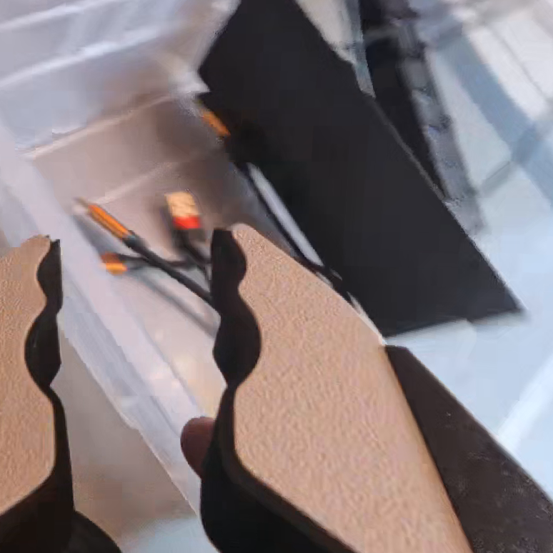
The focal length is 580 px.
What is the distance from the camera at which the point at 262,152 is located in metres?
0.301

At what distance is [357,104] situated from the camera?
258 mm

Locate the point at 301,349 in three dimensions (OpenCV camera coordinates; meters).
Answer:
(0.003, 0.012, 0.096)

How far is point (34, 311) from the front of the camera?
94mm

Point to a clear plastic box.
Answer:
[51,8]

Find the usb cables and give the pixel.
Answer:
(151, 255)

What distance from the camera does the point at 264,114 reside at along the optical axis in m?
0.288

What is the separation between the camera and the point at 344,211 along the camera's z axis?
0.959 feet

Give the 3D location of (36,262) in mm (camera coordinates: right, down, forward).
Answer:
(-48, -3, 106)

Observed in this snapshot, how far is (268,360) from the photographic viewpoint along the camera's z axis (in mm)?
92

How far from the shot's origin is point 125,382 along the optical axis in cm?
20.5

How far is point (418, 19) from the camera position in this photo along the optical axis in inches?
14.94

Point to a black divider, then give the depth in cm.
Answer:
[348,157], 27.5 cm
